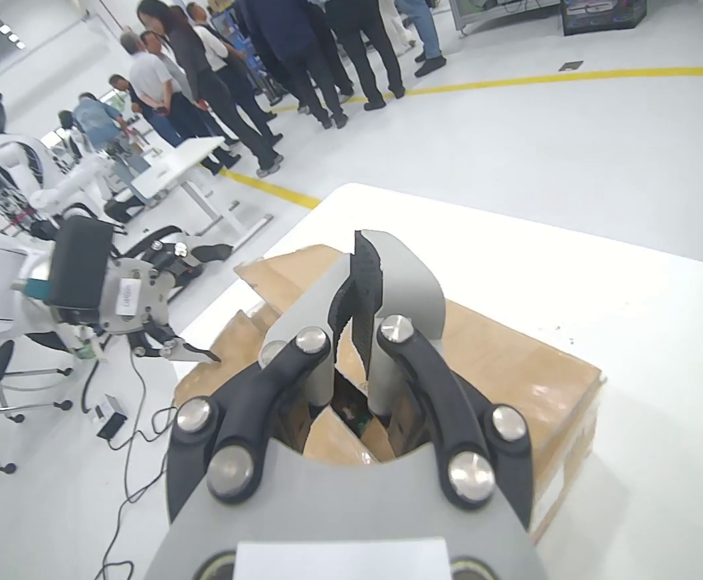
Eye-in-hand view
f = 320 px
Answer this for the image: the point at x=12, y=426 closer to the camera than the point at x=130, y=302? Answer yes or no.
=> no
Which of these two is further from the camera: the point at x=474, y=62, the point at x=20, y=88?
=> The more distant is the point at x=20, y=88.
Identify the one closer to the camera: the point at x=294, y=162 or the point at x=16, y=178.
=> The point at x=16, y=178 is in front.
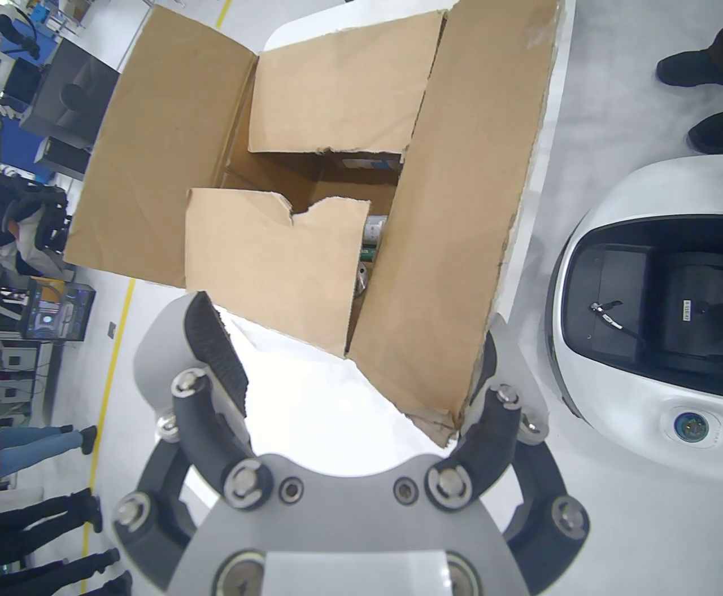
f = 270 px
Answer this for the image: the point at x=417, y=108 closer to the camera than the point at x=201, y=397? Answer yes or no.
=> no
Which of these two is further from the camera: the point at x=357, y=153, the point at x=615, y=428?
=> The more distant is the point at x=615, y=428.
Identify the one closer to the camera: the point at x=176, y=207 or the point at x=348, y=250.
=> The point at x=348, y=250 is in front.
